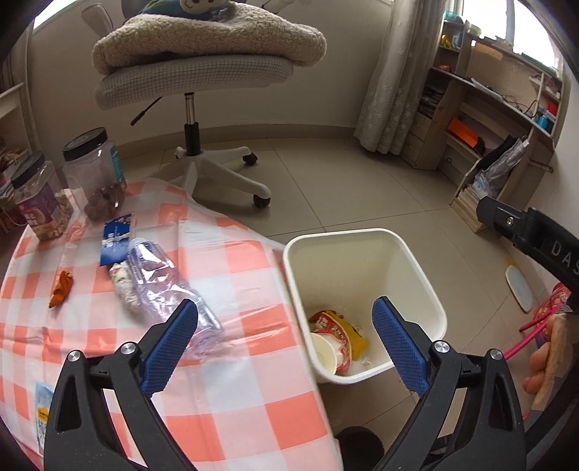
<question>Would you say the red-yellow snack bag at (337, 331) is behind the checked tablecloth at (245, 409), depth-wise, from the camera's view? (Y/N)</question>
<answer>Y</answer>
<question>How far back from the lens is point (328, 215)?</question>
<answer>roughly 806 mm</answer>
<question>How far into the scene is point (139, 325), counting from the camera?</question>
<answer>roughly 219 mm</answer>
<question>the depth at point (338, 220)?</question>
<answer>roughly 792 mm</answer>
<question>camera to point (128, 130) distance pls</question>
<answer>roughly 880 mm</answer>
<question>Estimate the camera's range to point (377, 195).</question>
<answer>roughly 948 mm</answer>
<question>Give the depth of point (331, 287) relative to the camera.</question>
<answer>roughly 442 mm</answer>
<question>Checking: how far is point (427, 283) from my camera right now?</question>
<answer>roughly 305 mm</answer>
